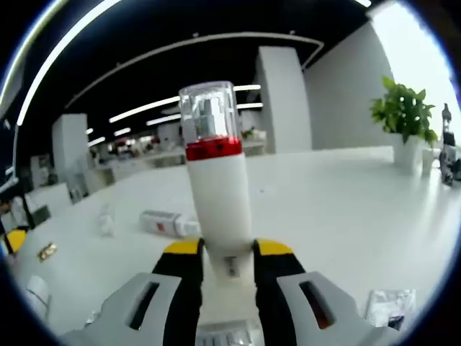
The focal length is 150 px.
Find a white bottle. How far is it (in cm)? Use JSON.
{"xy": [217, 167], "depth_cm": 8.6}
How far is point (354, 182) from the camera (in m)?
0.292
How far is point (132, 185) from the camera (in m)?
0.584
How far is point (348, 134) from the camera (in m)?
2.022
